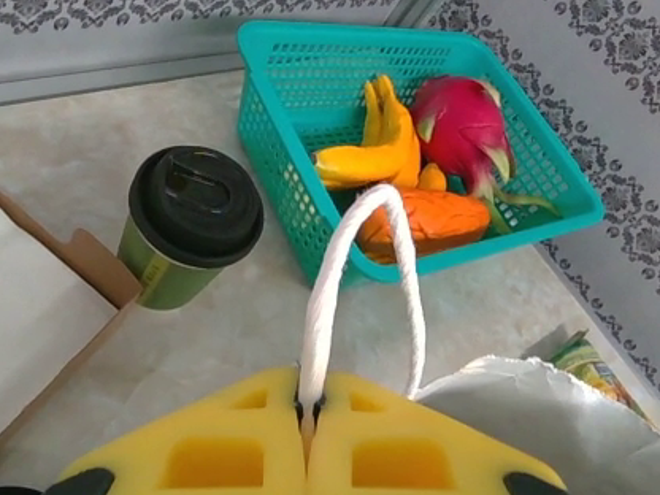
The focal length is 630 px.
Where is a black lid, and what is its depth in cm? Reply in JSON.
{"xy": [195, 202], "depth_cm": 38.9}
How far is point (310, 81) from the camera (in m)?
0.64
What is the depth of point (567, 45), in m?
0.73
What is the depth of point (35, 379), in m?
0.39
